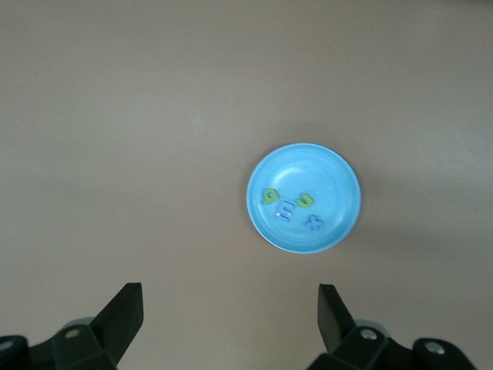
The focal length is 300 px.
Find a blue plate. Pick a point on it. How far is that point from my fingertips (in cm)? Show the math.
Where the fingertips would meet: pixel (230, 301), depth ~ 16.4 cm
Blue plate: pixel (303, 194), depth ~ 55.2 cm
Ahead = object depth - fingertip depth = 55.2 - 16.4 = 38.8 cm
Right of the fingertips ~ 11.2 cm
Down from the fingertips ~ -5.1 cm
Distance = sqrt(ahead**2 + right**2 + down**2) = sqrt(38.8**2 + 11.2**2 + (-5.1)**2) = 40.7 cm
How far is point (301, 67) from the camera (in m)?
0.536
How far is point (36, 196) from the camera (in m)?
0.635
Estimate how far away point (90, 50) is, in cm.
58.2
